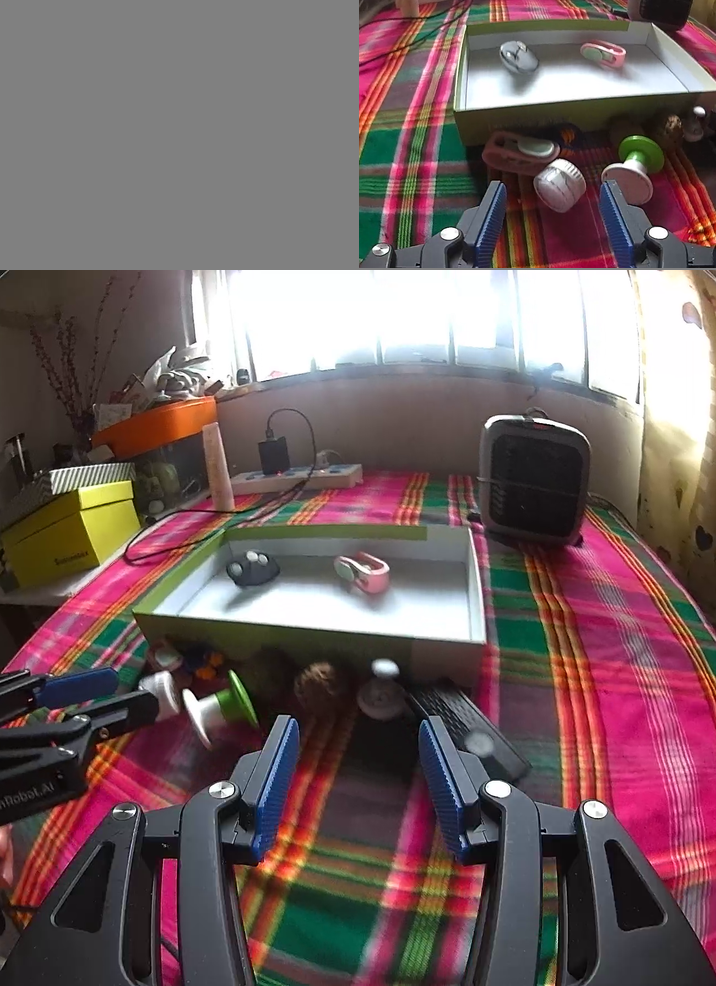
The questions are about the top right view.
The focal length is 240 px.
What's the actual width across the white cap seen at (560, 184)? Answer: 1.1 inches
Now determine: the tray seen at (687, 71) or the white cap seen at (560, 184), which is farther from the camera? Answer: The tray
